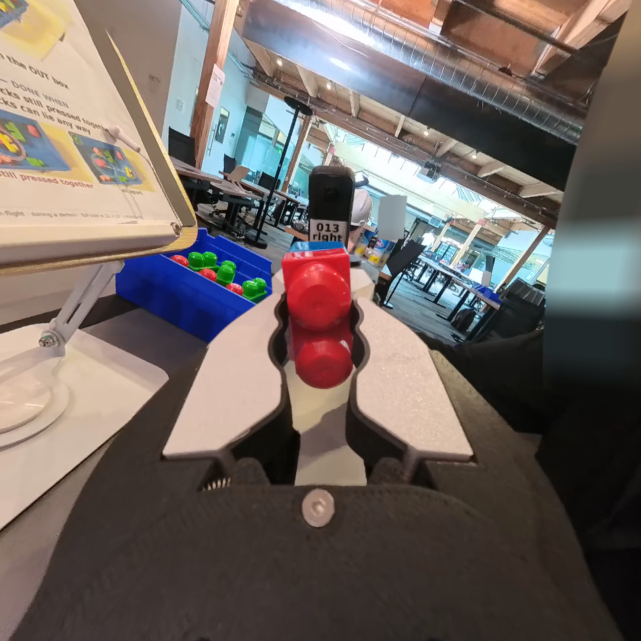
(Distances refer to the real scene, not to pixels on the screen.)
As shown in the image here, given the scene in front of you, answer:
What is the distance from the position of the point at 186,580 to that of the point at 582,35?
4069mm

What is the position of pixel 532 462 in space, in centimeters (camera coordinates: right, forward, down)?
(4.7, 6.0, 3.2)

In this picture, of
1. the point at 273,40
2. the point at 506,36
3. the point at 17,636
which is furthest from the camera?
the point at 273,40

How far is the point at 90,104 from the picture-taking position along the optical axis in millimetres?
215

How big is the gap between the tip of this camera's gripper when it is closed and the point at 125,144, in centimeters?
24.7

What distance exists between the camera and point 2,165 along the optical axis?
14.9cm

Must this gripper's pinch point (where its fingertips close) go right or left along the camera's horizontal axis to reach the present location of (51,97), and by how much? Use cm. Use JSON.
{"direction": "left", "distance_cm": 18.7}

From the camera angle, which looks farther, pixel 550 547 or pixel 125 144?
pixel 125 144

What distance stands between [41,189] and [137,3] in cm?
726.5

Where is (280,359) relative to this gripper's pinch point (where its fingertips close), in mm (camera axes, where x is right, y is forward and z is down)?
(-16, -36, 26)

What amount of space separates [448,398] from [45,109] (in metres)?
0.294

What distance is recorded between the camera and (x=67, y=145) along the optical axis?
188mm

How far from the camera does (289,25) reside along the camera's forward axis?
3.429 metres

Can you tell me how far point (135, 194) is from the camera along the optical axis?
0.233 metres

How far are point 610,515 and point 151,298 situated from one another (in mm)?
580

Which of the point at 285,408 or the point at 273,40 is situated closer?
the point at 285,408

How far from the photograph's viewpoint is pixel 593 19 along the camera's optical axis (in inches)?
84.75

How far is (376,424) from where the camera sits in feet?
0.221

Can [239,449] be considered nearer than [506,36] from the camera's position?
Yes

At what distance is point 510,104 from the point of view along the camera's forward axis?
291.7 cm

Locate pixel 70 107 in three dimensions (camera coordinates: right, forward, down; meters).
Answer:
(-0.184, 0.199, -0.158)

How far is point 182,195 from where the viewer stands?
295mm

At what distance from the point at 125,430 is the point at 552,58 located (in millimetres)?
4371

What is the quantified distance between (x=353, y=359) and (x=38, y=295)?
1.493 feet

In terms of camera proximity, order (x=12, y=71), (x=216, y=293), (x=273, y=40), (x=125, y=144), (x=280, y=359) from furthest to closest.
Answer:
1. (x=273, y=40)
2. (x=216, y=293)
3. (x=125, y=144)
4. (x=12, y=71)
5. (x=280, y=359)

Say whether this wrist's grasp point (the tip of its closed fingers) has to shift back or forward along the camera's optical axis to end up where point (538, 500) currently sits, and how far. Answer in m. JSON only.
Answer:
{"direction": "back", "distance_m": 0.089}

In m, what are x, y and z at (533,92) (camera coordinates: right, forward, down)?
(2.239, 2.829, -2.401)
